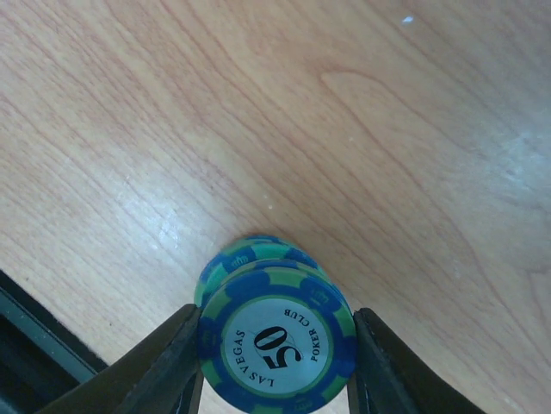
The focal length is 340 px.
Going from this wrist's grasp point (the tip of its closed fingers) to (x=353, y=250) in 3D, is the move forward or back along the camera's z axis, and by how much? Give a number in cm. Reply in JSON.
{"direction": "forward", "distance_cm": 1.7}

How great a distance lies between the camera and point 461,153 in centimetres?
10.6

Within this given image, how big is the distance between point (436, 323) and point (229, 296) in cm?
7.8

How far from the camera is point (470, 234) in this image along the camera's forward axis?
11.0cm

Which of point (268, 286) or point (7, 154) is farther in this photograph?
point (7, 154)

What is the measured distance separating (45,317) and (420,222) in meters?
0.138

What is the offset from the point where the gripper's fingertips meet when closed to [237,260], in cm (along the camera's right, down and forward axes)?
(-1.3, -1.8, 0.5)

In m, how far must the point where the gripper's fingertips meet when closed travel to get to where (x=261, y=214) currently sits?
0.036

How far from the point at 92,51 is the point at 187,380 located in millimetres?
102

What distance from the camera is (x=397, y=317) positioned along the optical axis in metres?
0.116

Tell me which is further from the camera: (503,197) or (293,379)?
(503,197)

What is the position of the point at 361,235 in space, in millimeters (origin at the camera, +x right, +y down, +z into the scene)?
(28, 9, 112)

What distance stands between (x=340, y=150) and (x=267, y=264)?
0.047 metres

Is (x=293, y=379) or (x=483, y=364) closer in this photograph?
(x=293, y=379)

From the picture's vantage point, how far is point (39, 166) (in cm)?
11.2

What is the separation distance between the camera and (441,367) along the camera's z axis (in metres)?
0.118

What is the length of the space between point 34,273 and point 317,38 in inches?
4.91

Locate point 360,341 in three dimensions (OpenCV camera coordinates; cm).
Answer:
(2.1, 3.3, 8.2)

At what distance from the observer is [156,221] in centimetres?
11.4

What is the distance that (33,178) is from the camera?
0.113m

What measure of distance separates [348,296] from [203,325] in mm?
54

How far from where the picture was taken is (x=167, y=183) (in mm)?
111

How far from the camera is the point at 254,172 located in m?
0.110

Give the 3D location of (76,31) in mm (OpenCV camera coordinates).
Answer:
(-63, -55, 105)

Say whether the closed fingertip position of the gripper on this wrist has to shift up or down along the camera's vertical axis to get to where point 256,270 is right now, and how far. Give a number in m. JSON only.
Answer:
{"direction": "up", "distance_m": 0.019}
